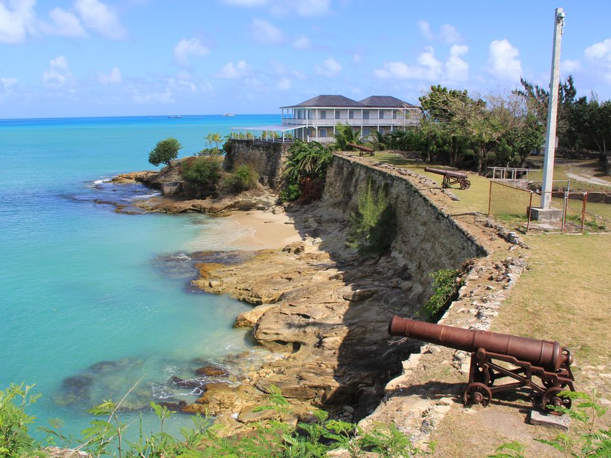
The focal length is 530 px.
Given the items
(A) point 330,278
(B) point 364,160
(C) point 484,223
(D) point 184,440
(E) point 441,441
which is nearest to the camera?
(E) point 441,441

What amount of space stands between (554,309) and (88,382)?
11590mm

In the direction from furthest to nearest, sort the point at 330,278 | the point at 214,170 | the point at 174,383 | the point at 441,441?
the point at 214,170
the point at 330,278
the point at 174,383
the point at 441,441

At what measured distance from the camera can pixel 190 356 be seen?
15302mm

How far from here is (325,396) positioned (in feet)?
39.2

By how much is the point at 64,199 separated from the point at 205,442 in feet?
138

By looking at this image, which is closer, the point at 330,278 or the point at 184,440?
the point at 184,440

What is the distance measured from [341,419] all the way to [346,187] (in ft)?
68.7

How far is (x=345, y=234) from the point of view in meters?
26.2

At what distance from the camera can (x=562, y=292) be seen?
431 inches

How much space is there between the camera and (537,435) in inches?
251

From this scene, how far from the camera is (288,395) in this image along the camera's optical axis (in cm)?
1224

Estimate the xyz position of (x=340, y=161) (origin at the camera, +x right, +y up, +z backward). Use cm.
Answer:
(221, 427, -3328)

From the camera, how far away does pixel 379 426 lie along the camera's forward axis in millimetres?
6516

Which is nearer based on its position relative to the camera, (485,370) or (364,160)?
(485,370)

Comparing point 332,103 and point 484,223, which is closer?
point 484,223

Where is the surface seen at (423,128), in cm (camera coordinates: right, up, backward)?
(693, 593, -3109)

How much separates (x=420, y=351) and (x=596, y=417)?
2922 millimetres

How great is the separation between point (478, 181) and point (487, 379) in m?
19.4

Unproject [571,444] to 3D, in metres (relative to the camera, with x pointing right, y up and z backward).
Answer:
(3.07, -2.49, -6.12)

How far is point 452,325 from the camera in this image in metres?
9.52

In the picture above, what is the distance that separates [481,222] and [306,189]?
1995 centimetres

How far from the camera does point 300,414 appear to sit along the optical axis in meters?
11.4
